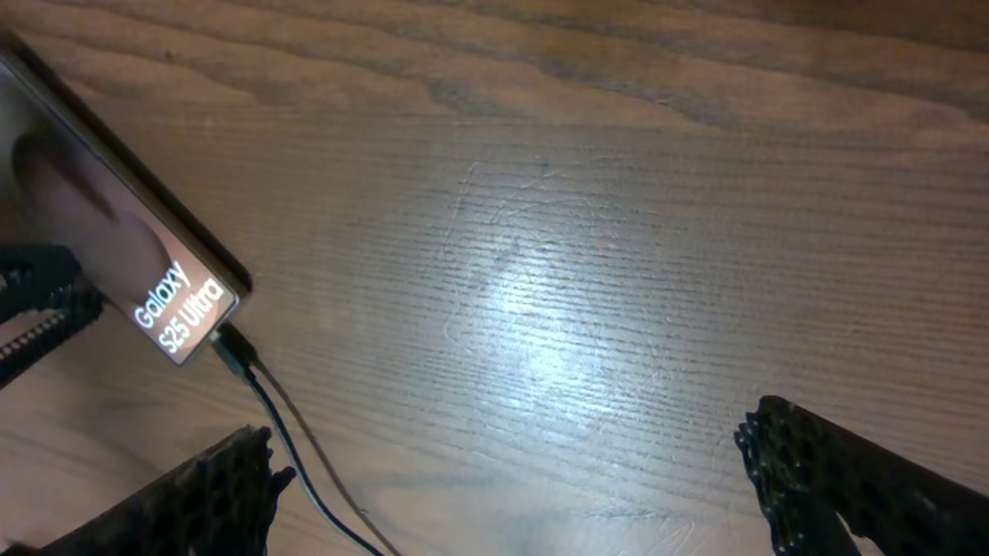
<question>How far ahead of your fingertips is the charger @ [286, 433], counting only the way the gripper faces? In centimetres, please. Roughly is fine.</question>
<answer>15 centimetres.</answer>
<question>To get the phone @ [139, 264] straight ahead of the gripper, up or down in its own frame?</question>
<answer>Down.</answer>
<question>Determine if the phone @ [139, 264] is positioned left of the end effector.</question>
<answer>Yes.</answer>
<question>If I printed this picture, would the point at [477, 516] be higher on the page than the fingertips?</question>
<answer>No.</answer>
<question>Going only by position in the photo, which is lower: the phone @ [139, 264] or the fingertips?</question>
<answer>The fingertips.</answer>
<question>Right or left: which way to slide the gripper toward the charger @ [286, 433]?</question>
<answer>Left.</answer>
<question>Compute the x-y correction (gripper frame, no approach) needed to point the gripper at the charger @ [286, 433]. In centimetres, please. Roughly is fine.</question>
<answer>12 centimetres to the left, 13 centimetres down.</answer>
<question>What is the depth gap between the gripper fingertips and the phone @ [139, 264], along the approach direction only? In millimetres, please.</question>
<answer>163 millimetres.</answer>
